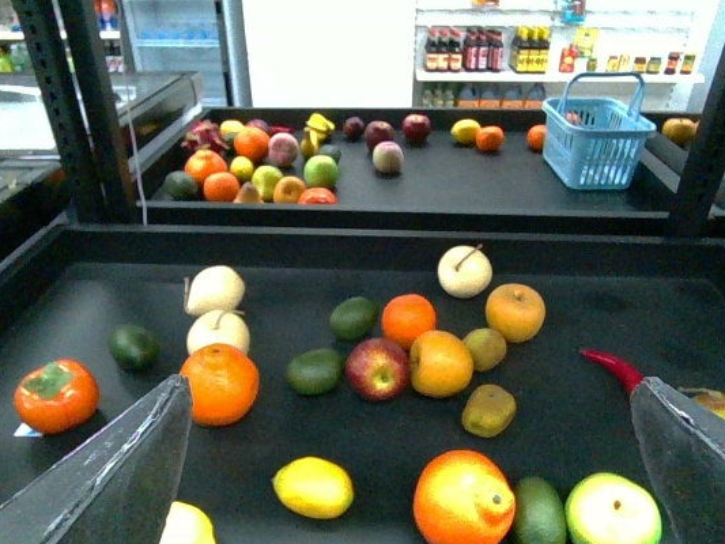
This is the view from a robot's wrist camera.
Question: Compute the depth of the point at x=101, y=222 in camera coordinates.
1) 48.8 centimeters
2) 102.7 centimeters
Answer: 2) 102.7 centimeters

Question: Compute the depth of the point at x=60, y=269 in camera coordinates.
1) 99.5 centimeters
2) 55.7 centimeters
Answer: 1) 99.5 centimeters

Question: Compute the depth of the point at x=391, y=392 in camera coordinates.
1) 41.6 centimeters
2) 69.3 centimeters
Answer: 2) 69.3 centimeters

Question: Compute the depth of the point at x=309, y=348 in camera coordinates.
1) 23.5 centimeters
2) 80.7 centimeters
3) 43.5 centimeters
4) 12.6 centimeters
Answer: 2) 80.7 centimeters

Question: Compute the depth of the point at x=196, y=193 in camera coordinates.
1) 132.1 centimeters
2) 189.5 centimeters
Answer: 1) 132.1 centimeters

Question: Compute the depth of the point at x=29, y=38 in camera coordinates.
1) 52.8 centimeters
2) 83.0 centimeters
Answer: 2) 83.0 centimeters

